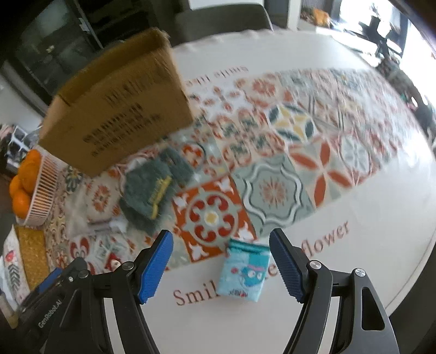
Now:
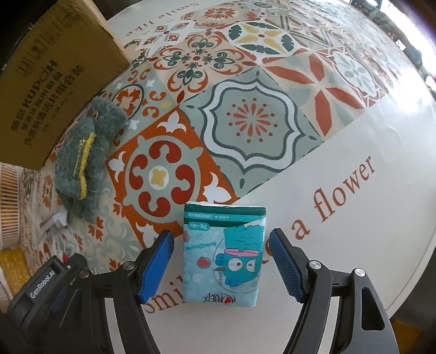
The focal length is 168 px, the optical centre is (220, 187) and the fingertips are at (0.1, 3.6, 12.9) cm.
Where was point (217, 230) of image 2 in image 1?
[245, 254]
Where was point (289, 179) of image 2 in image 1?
[289, 232]
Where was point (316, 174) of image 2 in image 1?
[305, 231]
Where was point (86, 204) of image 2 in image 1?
[153, 223]
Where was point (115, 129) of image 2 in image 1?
[184, 177]
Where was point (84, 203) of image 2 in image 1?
[151, 222]
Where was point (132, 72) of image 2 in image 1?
[195, 130]
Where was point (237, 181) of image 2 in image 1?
[258, 229]
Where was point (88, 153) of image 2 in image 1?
[165, 191]
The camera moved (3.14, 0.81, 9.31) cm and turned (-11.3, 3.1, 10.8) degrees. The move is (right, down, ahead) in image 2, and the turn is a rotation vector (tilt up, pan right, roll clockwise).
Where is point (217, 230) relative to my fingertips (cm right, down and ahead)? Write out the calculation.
In image 1: (245, 254)
Lens distortion: too large to triangulate
Depth ≈ 9.9 cm
Right of the camera = (x - centre x) * depth / focal length = (217 - 220) * 9.9 / 168 = -0.2 cm
Down from the camera = (y - centre y) * depth / focal length = (230 - 187) * 9.9 / 168 = 2.5 cm
Offset = (right, down, depth) - fingertips = (-0.2, 2.5, 9.9) - (0.1, 3.6, 12.9) = (-0.3, -1.1, -3.0) cm
Between the fingers? maybe
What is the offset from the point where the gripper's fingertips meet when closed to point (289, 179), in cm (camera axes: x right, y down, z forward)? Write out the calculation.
In image 1: (289, 232)
Lens distortion: small
With the camera's turn undone = (289, 232) rotated by (11.3, -3.1, -10.8) degrees = (281, 185)
Disparity in x = 281 - 289 = -8 px, too small to triangulate
Depth ≈ 12.6 cm
Right of the camera ≈ 5.5 cm
Down from the camera ≈ -0.7 cm
Offset = (right, down, depth) - fingertips = (5.5, -0.7, 12.6) - (0.1, 3.6, 12.9) = (5.4, -4.3, -0.3) cm
Between the fingers? no
